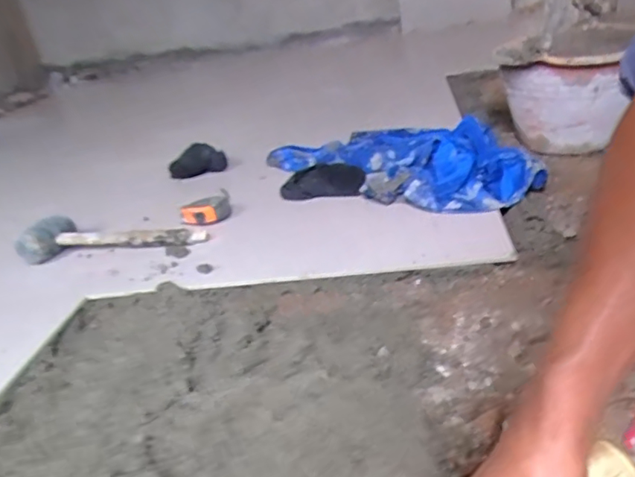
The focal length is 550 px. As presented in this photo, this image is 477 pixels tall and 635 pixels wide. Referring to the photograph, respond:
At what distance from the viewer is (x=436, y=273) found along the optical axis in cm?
71.2

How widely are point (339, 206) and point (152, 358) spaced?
44.1 cm

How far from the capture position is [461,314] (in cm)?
64.4

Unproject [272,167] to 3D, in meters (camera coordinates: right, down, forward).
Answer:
(-0.095, -0.150, 1.166)

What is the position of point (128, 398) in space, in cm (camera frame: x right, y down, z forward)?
(-19.8, 16.9, 59.3)

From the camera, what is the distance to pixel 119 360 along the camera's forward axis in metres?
0.665

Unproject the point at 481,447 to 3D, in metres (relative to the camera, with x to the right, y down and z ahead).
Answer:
(0.144, 0.184, 0.472)

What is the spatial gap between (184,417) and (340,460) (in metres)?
0.179

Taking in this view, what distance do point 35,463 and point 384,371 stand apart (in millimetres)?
344

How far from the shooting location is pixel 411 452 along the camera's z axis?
467mm

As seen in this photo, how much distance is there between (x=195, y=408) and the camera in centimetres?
56.6

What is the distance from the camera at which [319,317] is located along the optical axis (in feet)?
2.211

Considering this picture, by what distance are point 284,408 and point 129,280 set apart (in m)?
0.406

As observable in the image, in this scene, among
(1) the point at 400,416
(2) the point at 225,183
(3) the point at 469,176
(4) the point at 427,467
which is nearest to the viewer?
(4) the point at 427,467

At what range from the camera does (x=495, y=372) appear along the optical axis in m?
0.555

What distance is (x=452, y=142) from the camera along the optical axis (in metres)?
0.875

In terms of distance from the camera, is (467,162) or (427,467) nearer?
(427,467)

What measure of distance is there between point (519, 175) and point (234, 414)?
0.568 meters

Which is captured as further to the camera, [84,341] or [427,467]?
[84,341]

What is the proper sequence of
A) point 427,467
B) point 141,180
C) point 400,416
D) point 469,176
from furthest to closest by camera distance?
point 141,180 > point 469,176 > point 400,416 > point 427,467

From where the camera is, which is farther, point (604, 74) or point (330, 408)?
point (604, 74)

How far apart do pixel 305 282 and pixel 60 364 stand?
314 mm

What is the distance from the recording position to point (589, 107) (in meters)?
0.932
